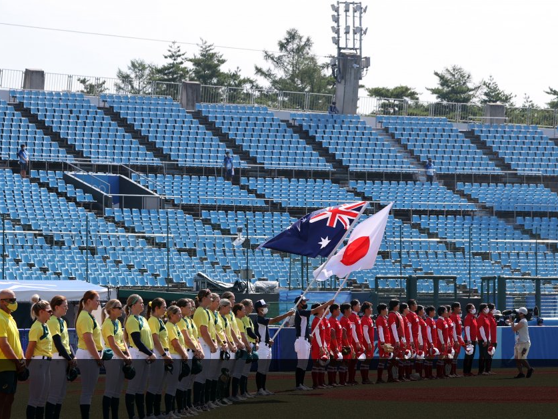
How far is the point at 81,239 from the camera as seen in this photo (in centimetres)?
2950

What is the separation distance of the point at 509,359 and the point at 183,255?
360 inches

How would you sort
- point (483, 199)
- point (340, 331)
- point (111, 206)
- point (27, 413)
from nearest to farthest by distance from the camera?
point (27, 413) < point (340, 331) < point (111, 206) < point (483, 199)

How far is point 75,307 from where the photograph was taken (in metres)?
23.5

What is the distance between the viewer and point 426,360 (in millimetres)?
22405

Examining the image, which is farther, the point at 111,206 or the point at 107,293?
the point at 111,206

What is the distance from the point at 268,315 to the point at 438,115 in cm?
3186

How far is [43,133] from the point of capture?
140 ft

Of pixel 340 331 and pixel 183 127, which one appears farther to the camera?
pixel 183 127

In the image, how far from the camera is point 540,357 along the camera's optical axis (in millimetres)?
25693

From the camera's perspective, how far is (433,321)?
22.7 metres

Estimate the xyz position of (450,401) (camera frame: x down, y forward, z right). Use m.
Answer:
(2.83, 16.62, 2.52)

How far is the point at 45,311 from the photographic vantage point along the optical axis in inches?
455

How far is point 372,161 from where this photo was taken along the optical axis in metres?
47.3

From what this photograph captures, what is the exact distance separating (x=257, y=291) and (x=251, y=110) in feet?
74.8

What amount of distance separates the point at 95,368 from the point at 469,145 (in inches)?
1583

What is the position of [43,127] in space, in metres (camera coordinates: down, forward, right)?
(-3.20, 43.41, -9.13)

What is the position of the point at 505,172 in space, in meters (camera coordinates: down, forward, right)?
(-1.55, 47.59, 9.51)

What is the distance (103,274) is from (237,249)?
3.92 meters

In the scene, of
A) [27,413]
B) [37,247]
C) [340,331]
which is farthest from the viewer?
[37,247]

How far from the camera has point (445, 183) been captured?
47.0 meters

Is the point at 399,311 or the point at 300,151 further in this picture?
the point at 300,151

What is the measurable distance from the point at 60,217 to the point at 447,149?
21604 millimetres
